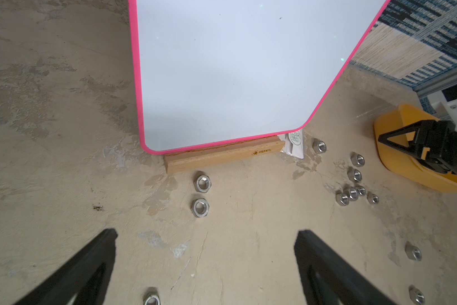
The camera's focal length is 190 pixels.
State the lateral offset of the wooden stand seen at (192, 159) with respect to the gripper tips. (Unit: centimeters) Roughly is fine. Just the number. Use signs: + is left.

2

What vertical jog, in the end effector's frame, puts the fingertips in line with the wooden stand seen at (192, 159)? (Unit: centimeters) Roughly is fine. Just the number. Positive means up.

-5

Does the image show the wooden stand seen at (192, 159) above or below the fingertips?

above

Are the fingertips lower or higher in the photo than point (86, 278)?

higher

